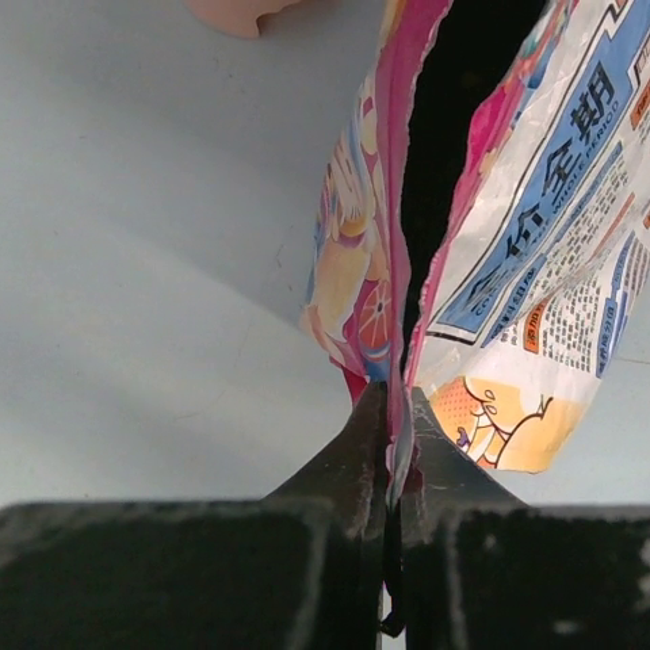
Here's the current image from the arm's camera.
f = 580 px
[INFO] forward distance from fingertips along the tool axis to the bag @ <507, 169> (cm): 2.5
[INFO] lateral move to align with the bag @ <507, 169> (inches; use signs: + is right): 1.0
